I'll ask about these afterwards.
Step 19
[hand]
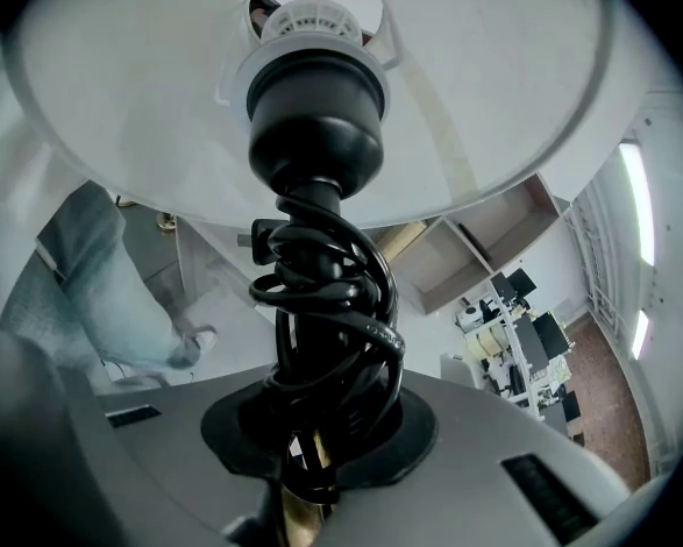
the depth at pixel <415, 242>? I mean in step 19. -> About 52.2 centimeters
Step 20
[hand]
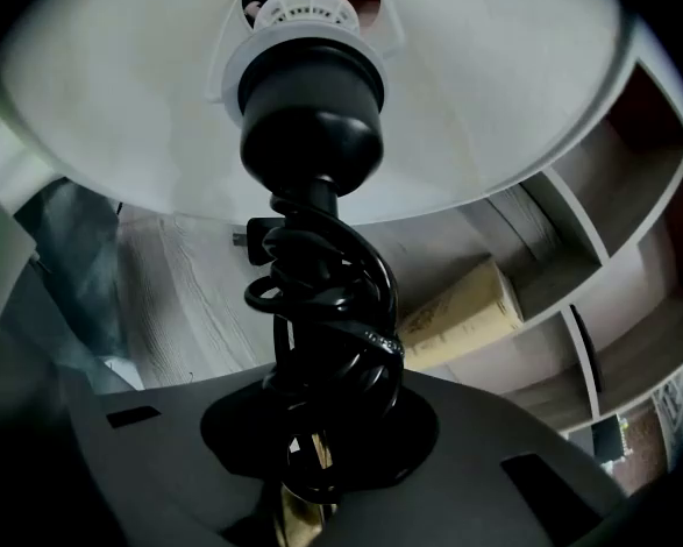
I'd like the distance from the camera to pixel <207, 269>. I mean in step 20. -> About 26.0 centimeters
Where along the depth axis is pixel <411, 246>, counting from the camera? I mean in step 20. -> About 35.4 centimeters
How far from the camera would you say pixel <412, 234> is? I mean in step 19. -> About 47.8 centimeters
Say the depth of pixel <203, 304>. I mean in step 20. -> About 23.0 centimeters
